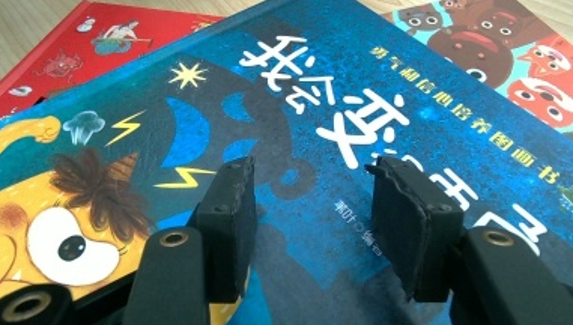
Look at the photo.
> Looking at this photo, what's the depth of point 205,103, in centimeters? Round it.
Around 14 cm
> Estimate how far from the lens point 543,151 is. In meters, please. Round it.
Around 0.12 m
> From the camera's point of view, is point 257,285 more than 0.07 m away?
Yes
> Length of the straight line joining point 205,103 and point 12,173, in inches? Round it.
Around 3 in
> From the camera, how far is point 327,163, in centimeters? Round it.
Around 12 cm
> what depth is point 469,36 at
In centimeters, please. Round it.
Around 17 cm
